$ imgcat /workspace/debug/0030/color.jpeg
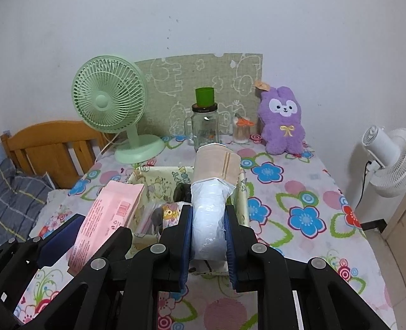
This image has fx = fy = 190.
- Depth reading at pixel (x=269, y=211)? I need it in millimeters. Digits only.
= 358
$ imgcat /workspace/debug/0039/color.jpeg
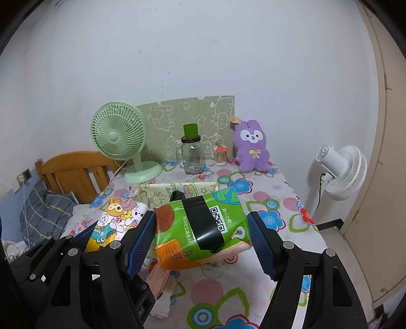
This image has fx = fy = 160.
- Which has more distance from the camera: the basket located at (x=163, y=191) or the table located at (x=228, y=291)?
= basket
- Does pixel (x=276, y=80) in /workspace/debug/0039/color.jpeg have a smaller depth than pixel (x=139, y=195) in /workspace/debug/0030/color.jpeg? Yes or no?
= No
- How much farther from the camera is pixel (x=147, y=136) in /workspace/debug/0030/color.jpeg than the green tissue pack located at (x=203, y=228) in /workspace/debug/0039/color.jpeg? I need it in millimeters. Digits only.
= 561
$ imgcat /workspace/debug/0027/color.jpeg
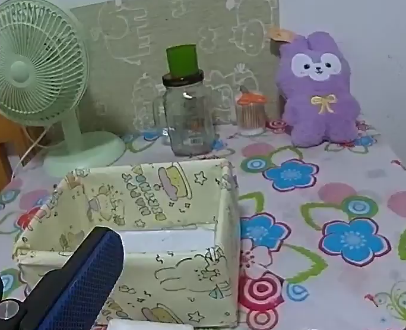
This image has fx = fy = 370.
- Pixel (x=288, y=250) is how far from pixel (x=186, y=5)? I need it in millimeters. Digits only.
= 498
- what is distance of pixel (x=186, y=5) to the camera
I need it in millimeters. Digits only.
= 660
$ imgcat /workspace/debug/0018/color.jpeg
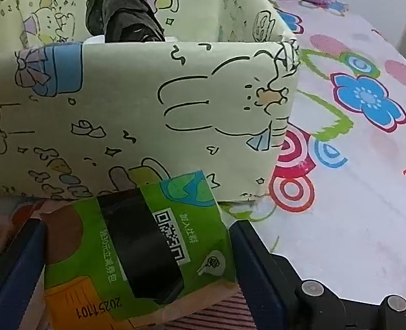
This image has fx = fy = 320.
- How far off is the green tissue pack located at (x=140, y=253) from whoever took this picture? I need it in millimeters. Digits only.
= 102
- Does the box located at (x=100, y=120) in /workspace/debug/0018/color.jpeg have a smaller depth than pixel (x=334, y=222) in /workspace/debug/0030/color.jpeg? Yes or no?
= Yes
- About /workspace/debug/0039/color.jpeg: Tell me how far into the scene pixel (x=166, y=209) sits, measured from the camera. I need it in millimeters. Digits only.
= 120
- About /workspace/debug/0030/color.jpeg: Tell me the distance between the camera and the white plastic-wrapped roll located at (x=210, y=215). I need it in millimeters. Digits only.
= 105
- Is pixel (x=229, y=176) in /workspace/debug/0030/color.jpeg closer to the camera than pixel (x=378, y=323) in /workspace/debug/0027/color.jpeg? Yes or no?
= Yes
